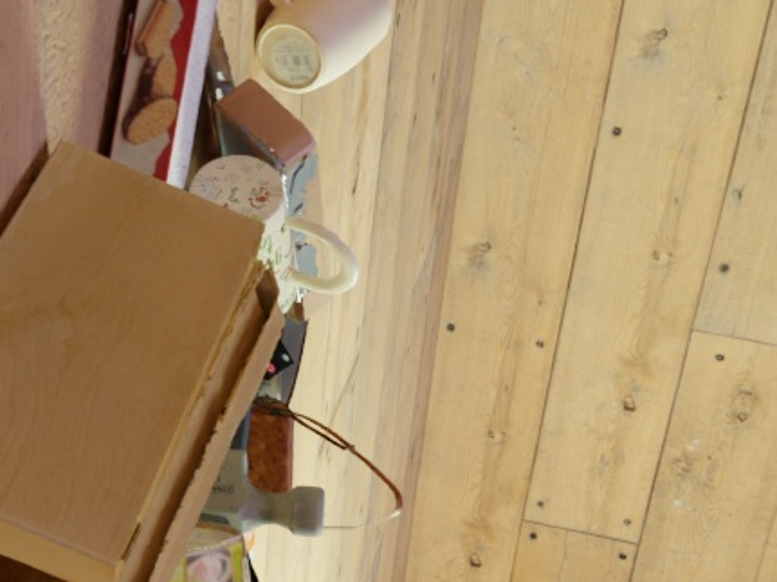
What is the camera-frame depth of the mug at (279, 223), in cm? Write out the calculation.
Edge pixels: (221, 156), (329, 295)
Actual size across the line of sight ≈ 11.2 cm
Size in the image = √((329 - 221)² + (295 - 156)²) = 176 px
Focal length ≈ 1650 px
Distance = focal length · actual size / size in the image = 1650 · 11.2 / 176 = 105.0 cm
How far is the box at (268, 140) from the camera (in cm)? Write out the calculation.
Edge pixels: (215, 25), (317, 276)
Actual size across the line of sight ≈ 18.9 cm
Size in the image = √((317 - 215)² + (276 - 25)²) = 271 px
Distance = focal length · actual size / size in the image = 1650 · 18.9 / 271 = 115.1 cm
